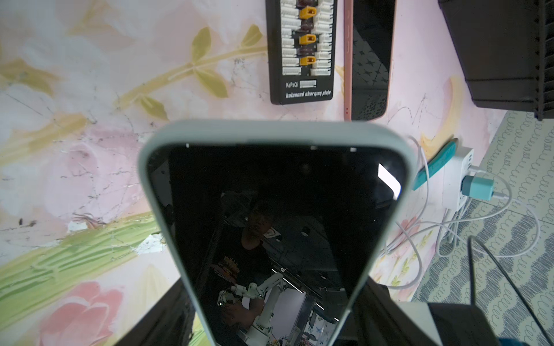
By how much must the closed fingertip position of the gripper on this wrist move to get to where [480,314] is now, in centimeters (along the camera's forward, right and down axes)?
(1.9, 12.2, 3.0)

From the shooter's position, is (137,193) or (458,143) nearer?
(137,193)

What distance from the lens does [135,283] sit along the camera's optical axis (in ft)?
0.590

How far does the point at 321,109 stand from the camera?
0.229 m

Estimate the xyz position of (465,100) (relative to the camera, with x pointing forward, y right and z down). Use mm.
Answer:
(404, 399, -134)

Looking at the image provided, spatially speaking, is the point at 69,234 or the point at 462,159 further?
the point at 462,159

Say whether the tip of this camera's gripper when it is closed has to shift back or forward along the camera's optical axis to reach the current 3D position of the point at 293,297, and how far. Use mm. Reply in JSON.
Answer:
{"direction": "back", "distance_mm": 21}

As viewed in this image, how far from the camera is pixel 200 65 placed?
0.158 meters

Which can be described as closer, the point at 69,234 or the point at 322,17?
the point at 69,234

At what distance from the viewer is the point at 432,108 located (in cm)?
34.7

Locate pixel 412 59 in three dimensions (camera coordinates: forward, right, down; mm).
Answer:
(285, 203, -150)

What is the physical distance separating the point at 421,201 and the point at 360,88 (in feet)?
1.089

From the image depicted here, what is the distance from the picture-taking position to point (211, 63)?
0.529 feet

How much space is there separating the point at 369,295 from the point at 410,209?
42.9 centimetres

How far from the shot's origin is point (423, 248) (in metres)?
0.519

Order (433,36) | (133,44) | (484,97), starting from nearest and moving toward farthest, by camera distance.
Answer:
(133,44), (433,36), (484,97)

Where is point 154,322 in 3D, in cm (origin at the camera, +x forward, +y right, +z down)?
(5.8, -3.5, 4.3)

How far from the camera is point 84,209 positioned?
0.147 metres

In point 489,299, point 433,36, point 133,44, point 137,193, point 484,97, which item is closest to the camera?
point 133,44

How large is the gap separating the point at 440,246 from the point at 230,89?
2.402 ft

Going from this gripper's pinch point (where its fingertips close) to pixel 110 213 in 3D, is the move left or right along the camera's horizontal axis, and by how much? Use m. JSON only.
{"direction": "left", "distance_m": 0.131}

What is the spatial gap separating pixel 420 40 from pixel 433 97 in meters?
0.106

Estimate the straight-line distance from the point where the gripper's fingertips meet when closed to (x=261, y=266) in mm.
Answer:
14

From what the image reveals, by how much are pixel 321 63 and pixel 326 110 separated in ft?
0.180

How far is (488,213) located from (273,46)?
0.779m

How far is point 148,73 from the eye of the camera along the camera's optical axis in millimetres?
144

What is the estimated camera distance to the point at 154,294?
0.627 ft
